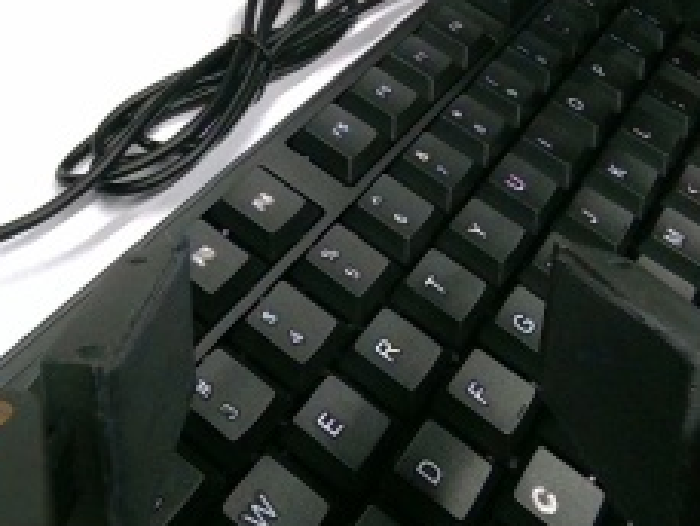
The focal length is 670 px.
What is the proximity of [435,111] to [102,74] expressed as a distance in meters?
0.095

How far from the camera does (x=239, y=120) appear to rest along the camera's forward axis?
0.605 feet

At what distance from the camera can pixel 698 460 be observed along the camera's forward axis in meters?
0.071

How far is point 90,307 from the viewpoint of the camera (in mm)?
75

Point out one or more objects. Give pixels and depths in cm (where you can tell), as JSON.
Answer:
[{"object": "keyboard", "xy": [521, 215], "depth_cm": 15.8}, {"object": "coiled cable", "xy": [230, 71]}]

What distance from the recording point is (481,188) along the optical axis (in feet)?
0.522

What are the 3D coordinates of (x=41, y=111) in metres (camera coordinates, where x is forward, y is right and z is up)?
(0.173, -0.083, 0.041)

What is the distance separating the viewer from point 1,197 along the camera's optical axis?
0.512 ft

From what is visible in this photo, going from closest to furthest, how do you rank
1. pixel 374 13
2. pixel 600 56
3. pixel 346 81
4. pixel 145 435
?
pixel 145 435 → pixel 346 81 → pixel 600 56 → pixel 374 13

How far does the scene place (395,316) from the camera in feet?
0.440

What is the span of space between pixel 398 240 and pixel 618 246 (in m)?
0.054

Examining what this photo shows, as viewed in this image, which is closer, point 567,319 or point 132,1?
point 567,319

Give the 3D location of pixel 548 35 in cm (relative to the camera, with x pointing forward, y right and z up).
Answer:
(19.7, 5.8, 6.7)

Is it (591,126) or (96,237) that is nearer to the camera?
(96,237)

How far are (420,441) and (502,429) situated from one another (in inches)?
0.65

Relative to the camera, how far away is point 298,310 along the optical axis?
130 mm

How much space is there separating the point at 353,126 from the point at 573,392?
8.9 centimetres

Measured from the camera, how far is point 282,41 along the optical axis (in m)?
0.189
